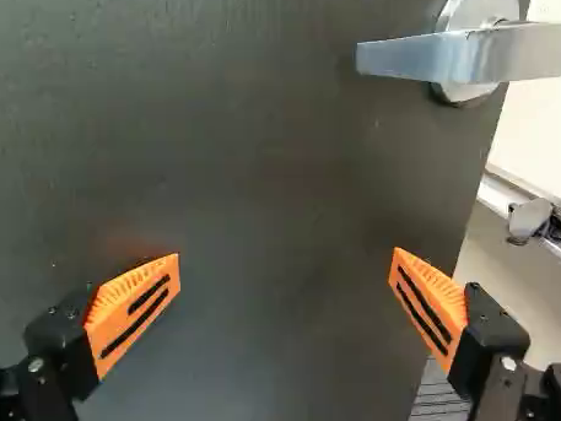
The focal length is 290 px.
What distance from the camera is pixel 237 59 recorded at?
0.453 feet

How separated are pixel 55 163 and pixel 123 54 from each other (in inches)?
2.40

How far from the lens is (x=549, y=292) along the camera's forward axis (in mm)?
714

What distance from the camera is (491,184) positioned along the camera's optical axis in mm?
744

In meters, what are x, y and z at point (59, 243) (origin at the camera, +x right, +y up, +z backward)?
(-0.115, -0.017, -0.149)

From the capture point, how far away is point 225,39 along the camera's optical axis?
5.25 inches

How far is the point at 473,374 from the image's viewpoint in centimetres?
11.6

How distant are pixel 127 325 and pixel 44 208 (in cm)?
7.1

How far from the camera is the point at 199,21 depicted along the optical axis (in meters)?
0.13

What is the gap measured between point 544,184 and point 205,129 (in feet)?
2.49

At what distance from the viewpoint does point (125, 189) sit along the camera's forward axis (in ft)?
0.49

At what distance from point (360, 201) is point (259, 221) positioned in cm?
6.6

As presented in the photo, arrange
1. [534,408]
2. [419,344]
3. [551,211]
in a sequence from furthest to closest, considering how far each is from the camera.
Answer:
[551,211], [419,344], [534,408]

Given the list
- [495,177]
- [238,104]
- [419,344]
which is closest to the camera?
[238,104]

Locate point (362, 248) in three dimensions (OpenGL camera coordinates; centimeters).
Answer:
(5.5, -2.6, -20.3)

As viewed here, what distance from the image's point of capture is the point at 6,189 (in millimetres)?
133

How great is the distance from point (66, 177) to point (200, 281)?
0.09 meters

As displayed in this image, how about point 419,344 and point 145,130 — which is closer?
point 145,130

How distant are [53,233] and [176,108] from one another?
90 mm

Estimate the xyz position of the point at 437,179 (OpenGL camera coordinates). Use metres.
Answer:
(0.104, 0.021, -0.196)

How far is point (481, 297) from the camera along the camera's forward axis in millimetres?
130

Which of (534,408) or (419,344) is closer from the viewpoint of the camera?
(534,408)

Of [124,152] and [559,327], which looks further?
[559,327]
